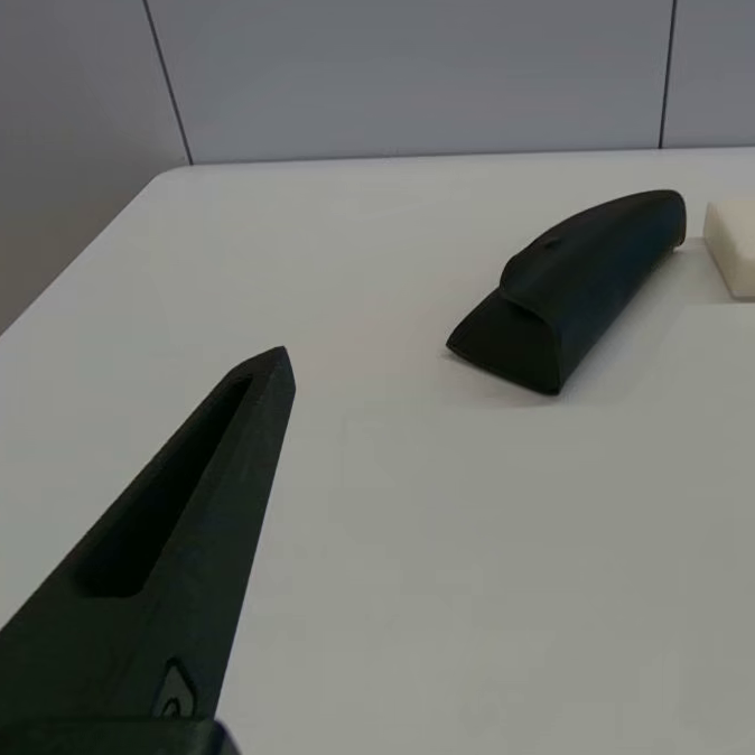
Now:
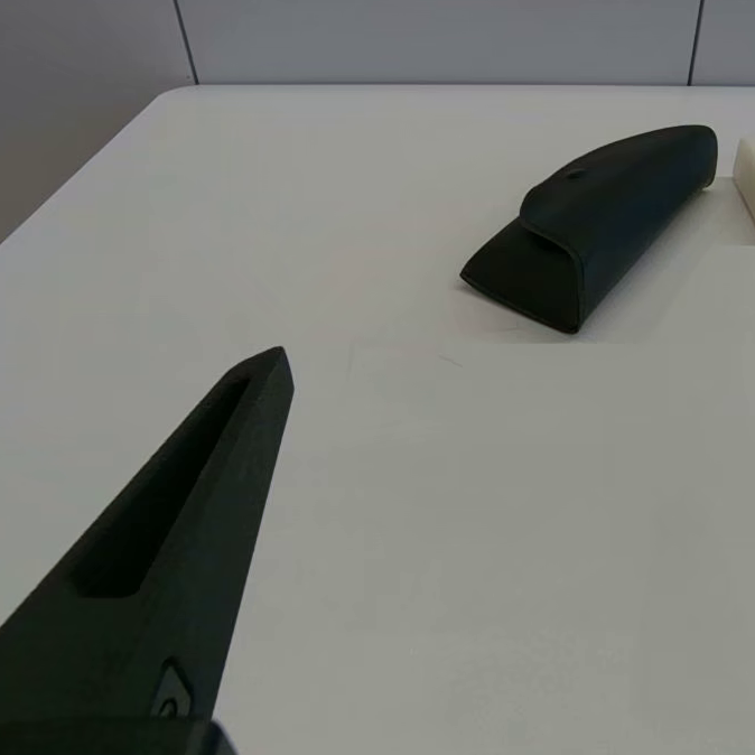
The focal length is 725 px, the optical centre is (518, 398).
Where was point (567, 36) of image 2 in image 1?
[541, 108]
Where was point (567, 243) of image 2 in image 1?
[543, 310]
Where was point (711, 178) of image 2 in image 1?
[682, 239]
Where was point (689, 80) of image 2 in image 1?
[660, 143]
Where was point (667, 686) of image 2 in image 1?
[651, 738]
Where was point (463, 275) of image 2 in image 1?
[448, 344]
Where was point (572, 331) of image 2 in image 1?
[554, 393]
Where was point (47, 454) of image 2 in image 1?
[54, 535]
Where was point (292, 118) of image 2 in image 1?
[283, 195]
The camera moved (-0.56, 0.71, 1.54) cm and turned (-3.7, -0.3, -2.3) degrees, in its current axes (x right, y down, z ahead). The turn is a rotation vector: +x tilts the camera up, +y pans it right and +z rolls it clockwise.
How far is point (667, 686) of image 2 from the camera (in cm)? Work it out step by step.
In image 1: (651, 738)
Lens distortion: small
With the camera's turn undone = (651, 738) rotated by (3.7, 0.3, 2.3) degrees = (639, 688)
Parallax in x = 639 - 667 = -28 px
Pixels from centre = 639 - 518 = 121 px
Depth = (focal length · move right - pixels from centre · move ahead) / parallax = (725 · (-0.56) - 121 · 1.54) / (-28) = (-406 - 186.34) / (-28) = -592.34 / (-28) = 21.2 cm
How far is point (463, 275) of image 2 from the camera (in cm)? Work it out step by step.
In image 1: (448, 344)
Lens distortion: small
With the camera's turn undone = (448, 344) rotated by (3.7, 0.3, 2.3) degrees = (455, 294)
Parallax in y = 294 - 275 = 19 px
Pixels from centre = 294 - 398 = -104 px
Depth = (focal length · move down - pixels from centre · move ahead) / parallax = (725 · 0.71 - (-104) · 1.54) / 19 = (514.75 - (-160.16)) / 19 = 674.91 / 19 = 35.5 cm
